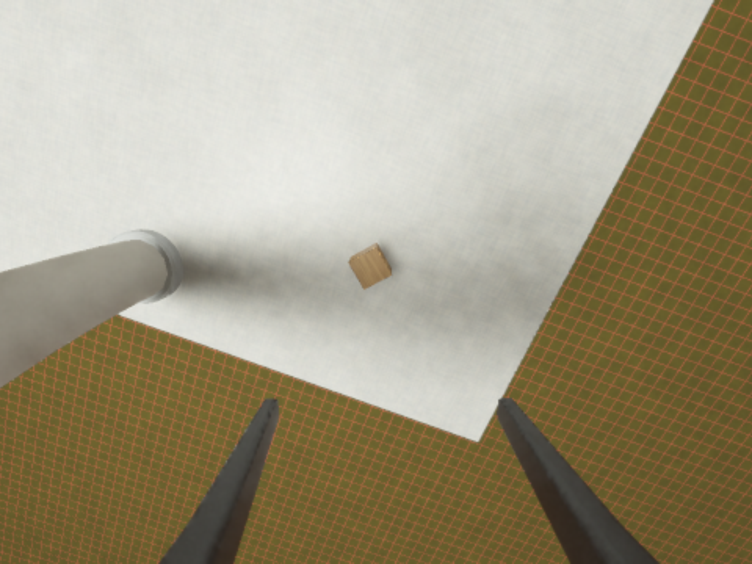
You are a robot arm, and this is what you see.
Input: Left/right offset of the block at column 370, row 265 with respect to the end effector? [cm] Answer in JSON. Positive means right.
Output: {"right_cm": -0.2}
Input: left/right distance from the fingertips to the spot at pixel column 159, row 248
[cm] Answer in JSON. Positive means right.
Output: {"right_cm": -25.0}
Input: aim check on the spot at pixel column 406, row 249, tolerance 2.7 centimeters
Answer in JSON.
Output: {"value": false}
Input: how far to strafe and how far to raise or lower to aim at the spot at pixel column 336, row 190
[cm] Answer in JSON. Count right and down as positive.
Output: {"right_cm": -4.1, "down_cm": -7.4}
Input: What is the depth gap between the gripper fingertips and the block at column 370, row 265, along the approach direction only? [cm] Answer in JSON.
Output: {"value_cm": 25.1}
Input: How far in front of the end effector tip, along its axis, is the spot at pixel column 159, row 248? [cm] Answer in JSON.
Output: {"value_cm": 28.1}
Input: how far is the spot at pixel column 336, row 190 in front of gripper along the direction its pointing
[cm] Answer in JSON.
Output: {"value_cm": 29.3}
